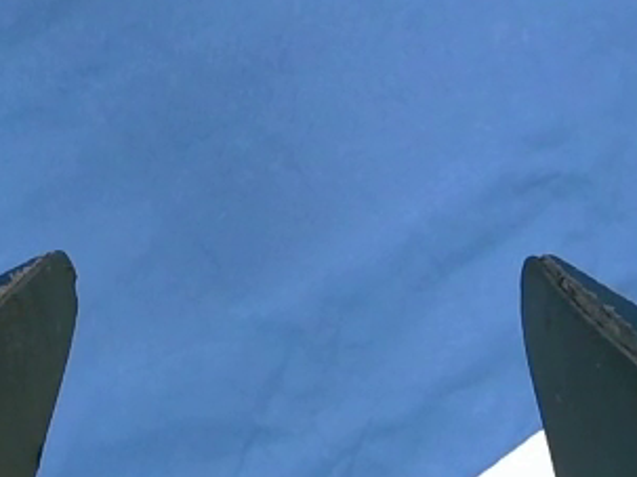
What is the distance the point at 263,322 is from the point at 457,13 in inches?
6.27

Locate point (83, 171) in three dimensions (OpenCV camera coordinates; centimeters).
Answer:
(-9.1, -2.6, 31.8)

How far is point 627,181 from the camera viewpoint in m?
0.42

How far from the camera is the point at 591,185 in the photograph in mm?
410

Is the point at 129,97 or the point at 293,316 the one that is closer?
the point at 129,97

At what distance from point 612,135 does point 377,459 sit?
0.647 feet

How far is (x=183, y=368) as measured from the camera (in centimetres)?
35.9

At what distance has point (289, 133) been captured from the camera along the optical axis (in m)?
0.34

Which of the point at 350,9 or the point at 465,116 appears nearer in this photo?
the point at 350,9

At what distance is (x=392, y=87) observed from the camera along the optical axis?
354mm

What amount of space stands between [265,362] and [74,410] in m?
0.08

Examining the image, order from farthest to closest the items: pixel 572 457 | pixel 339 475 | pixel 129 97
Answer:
pixel 339 475, pixel 129 97, pixel 572 457

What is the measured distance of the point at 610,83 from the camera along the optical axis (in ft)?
1.29

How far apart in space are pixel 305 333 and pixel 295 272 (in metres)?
0.03

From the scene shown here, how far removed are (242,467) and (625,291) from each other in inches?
8.62

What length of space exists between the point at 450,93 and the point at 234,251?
0.388ft

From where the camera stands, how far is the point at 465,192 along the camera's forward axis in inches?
15.09

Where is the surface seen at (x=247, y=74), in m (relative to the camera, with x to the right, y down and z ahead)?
(-0.029, -0.066, 0.330)

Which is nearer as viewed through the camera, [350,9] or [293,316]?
[350,9]

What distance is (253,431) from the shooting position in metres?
0.38

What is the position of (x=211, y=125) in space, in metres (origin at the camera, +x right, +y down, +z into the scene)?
(-0.043, -0.046, 0.331)

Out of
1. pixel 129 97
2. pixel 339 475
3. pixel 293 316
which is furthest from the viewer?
pixel 339 475

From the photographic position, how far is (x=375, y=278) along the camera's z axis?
0.38 meters
